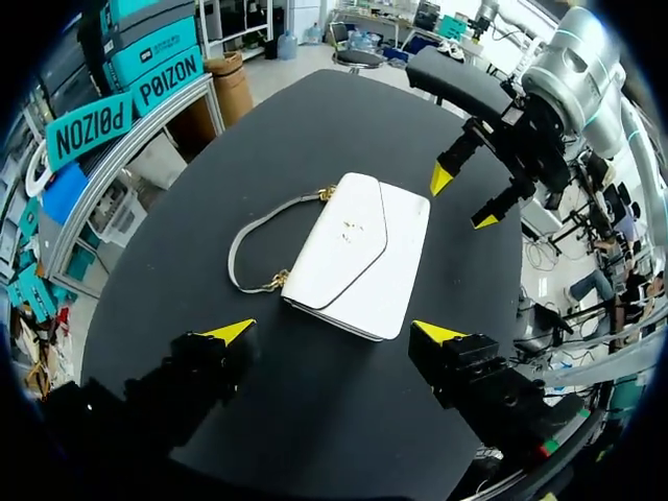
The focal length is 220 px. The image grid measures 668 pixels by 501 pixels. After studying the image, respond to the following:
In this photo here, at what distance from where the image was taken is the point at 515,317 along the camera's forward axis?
0.920 ft

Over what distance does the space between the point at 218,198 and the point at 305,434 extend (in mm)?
370

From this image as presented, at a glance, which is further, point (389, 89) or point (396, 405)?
point (389, 89)

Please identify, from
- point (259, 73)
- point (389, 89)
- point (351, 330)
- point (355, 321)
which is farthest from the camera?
point (259, 73)

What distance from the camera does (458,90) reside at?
2.281 ft

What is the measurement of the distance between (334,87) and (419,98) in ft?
0.879

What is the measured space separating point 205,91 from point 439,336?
3.492ft

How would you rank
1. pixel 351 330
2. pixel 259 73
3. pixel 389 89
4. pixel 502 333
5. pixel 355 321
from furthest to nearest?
pixel 259 73, pixel 389 89, pixel 502 333, pixel 351 330, pixel 355 321

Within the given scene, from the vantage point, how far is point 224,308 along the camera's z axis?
0.843 ft

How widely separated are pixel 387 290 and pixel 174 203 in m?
0.374

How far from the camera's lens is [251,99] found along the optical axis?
2.953 ft

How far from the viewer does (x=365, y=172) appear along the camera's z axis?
37.0 cm

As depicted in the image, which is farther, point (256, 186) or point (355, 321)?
point (256, 186)

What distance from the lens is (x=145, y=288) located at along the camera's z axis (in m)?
0.250

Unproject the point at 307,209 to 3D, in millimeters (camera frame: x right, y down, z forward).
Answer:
(-39, -59, 328)

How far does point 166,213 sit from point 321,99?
17.52 inches

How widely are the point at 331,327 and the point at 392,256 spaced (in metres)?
0.114

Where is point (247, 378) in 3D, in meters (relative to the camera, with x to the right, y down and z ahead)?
(-0.106, 0.160, 0.224)

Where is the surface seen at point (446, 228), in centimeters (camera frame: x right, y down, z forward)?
(18.9, -3.4, 33.8)

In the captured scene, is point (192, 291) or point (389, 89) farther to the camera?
point (389, 89)

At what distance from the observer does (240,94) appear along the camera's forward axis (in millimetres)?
792

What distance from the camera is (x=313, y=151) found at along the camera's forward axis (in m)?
0.382

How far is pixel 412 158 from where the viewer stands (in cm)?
40.1
